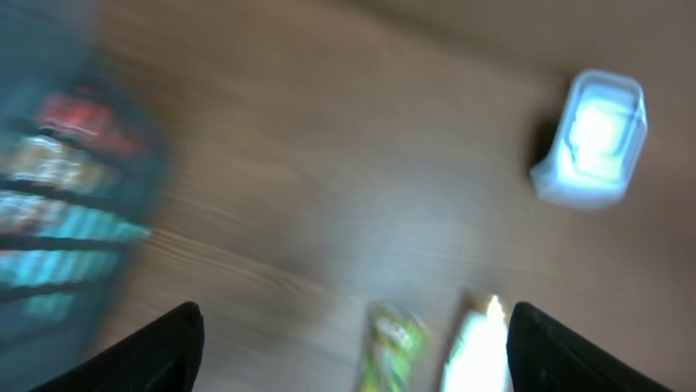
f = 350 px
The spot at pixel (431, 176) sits 48.9 centimeters from the camera.
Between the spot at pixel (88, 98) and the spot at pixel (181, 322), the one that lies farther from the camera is the spot at pixel (88, 98).
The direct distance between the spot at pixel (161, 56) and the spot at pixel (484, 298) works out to 55.2 centimeters.
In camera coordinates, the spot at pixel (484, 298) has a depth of 46.0 centimeters.
